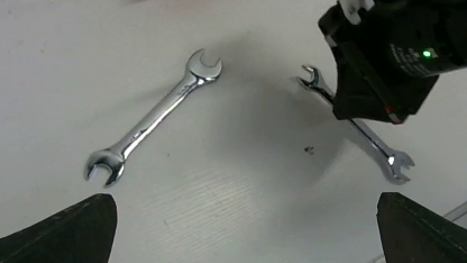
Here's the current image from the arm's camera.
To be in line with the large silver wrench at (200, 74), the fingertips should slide 5 centimetres left.
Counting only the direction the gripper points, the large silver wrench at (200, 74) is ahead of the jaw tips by 23 centimetres.
